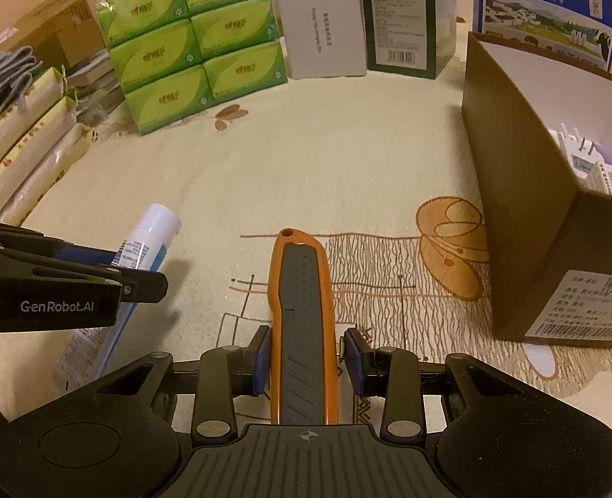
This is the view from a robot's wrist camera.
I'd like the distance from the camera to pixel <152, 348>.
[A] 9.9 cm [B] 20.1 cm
B

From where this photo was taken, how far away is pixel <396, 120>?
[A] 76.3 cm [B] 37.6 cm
B

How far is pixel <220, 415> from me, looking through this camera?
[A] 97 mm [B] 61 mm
B

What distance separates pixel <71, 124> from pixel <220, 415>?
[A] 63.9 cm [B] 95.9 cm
A

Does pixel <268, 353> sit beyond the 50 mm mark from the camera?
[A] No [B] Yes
B

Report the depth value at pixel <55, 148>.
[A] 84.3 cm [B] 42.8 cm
B

